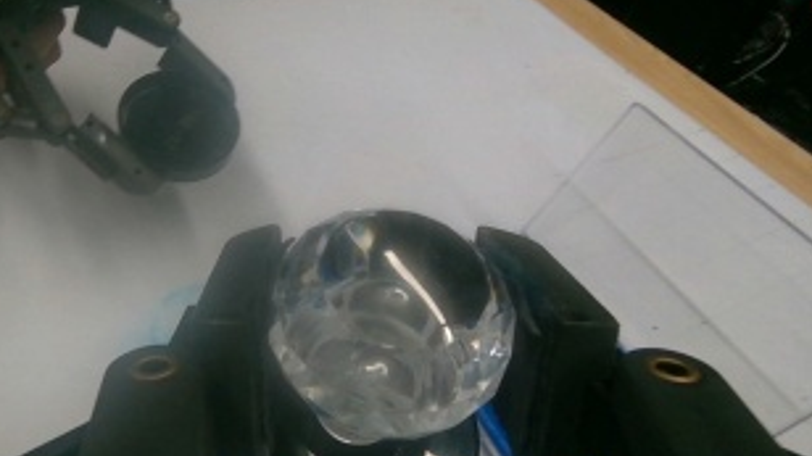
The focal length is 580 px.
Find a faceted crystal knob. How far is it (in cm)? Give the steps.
Pixel: (391, 330)
Opposite edges: (284, 376), (492, 272)
Apparent size = sqrt((492 - 284)^2 + (376 - 272)^2) = 233 px
True size ≈ 3.4 cm
Depth = focal length * true size / apparent size = 580 * 3.4 / 233 = 8.5 cm
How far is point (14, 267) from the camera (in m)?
0.271
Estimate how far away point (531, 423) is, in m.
0.082
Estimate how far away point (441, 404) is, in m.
0.080
